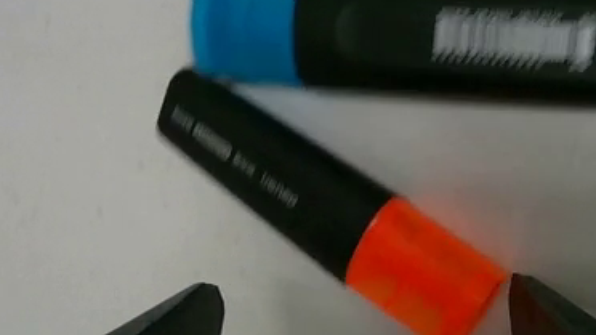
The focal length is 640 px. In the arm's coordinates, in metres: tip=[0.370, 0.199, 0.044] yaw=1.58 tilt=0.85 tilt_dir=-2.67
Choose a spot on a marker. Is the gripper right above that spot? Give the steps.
Marker: pixel (372, 239)
Where the gripper would land: (370, 291)
Error right in the image ≈ 0.001 m
Error up in the image ≈ 0.012 m
Image right, in the arm's axes = (cos(yaw), sin(yaw)) = (cos(1.58), sin(1.58)) = (-0.009, 1.000)
Image up, in the arm's axes = (-sin(yaw), cos(yaw)) = (-1.000, -0.009)
Move = error right · image right + error up · image up = 0.001 · (-0.009, 1.000) + 0.012 · (-1.000, -0.009) = (-0.012, 0.001) m
New position = tip + move = (0.370, 0.199) + (-0.012, 0.001) = (0.358, 0.200) m
Distance to move = √((-0.012)² + 0.001²) = 0.012 m
Lined up (within 0.02 m)? 0.012 < 0.02, so yes
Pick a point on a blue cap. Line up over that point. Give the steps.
Blue cap: pixel (244, 13)
Where the gripper would land: (370, 291)
Error right in the image ≈ -0.029 m
Error up in the image ≈ 0.065 m
Image right, in the arm's axes = (cos(yaw), sin(yaw)) = (cos(1.58), sin(1.58)) = (-0.009, 1.000)
Image up, in the arm's axes = (-sin(yaw), cos(yaw)) = (-1.000, -0.009)
Move = error right · image right + error up · image up = -0.029 · (-0.009, 1.000) + 0.065 · (-1.000, -0.009) = (-0.065, -0.030) m
New position = tip + move = (0.370, 0.199) + (-0.065, -0.030) = (0.305, 0.169) m
Distance to move = √((-0.065)² + (-0.030)²) = 0.072 m
Lined up before the move (within 0.02 m)? 0.072 ≥ 0.02, so no
